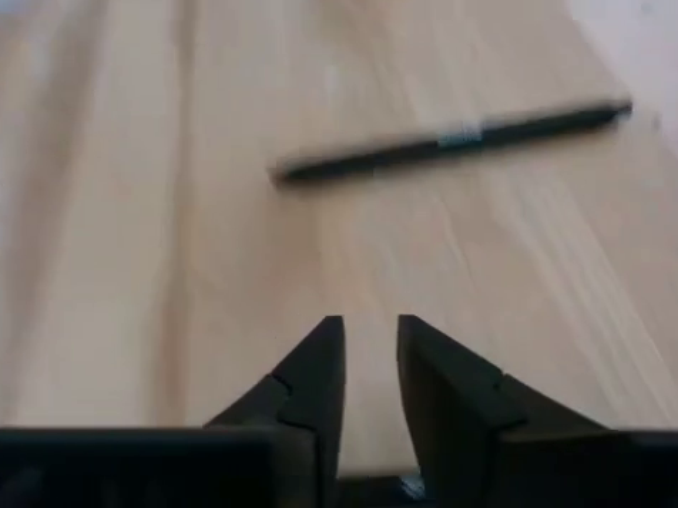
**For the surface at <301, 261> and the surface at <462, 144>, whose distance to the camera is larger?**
The surface at <462, 144> lies farther out.

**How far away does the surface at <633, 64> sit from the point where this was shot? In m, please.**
About 0.208 m.

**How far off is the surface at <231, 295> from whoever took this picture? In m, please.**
It's roughly 0.147 m from the lens.

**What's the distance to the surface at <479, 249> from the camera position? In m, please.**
Around 0.156 m.

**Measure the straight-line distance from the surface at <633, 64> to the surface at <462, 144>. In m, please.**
0.098 m or so.

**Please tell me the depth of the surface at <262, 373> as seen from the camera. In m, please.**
Depth: 0.133 m.

